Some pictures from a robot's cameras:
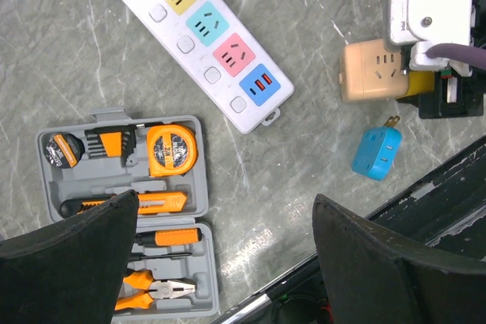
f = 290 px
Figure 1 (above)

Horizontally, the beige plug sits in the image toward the right.
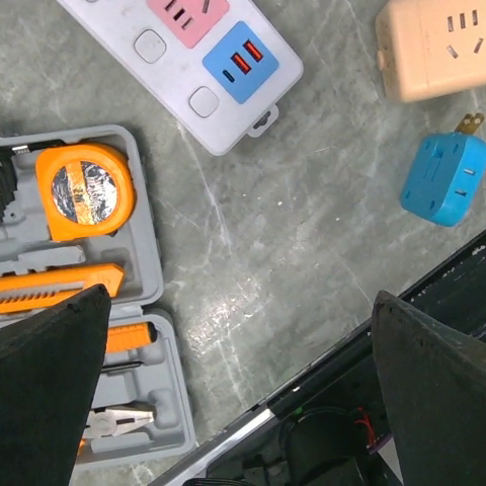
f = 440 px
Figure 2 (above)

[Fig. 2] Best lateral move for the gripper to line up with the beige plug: right.
